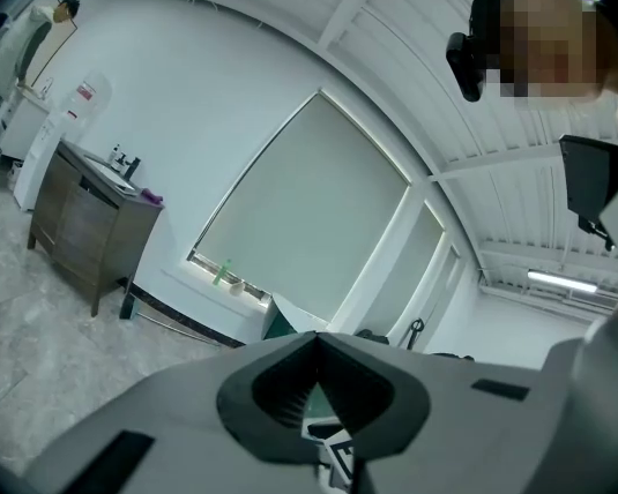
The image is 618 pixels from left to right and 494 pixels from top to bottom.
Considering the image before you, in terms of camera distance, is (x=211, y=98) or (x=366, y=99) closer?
(x=211, y=98)

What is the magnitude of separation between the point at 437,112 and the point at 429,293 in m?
2.32

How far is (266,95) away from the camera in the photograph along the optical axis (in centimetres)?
123.5

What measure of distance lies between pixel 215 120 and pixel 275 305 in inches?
58.45

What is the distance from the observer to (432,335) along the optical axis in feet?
7.83

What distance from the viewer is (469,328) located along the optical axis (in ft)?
9.35

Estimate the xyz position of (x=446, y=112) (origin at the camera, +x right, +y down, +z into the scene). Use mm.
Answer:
(1376, -1365, 1205)

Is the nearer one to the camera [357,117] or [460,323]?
[357,117]

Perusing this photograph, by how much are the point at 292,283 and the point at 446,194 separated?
90.75 inches

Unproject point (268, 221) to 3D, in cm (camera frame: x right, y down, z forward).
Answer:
(-36.6, -23.5, 155.0)

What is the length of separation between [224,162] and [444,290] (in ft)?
12.12

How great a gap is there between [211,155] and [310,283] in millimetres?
1450

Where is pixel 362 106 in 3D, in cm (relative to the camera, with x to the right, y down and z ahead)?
(56.5, -152.5, 153.8)

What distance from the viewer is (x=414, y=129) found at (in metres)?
1.53

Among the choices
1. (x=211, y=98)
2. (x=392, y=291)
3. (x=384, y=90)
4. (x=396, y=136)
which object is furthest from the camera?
(x=392, y=291)

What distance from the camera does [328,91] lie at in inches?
58.47

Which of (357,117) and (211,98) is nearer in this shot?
(211,98)

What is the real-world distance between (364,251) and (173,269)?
1.84 meters

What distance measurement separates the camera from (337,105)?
159.1cm

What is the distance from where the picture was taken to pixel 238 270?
1.51 meters

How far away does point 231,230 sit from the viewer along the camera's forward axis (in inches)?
57.35

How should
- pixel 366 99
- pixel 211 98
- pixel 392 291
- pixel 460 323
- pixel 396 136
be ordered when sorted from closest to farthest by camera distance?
pixel 211 98 < pixel 366 99 < pixel 396 136 < pixel 392 291 < pixel 460 323

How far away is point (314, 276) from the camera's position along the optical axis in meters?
1.76
